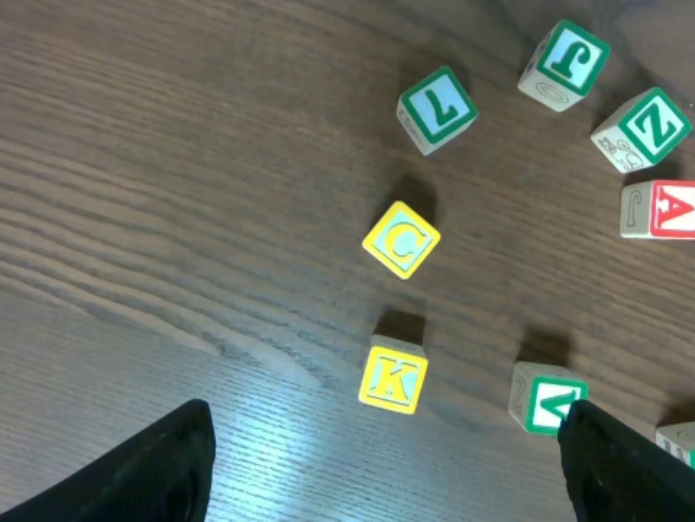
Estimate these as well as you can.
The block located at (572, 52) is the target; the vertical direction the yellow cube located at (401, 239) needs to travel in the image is up.
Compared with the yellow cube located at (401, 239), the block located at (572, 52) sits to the right in the photo.
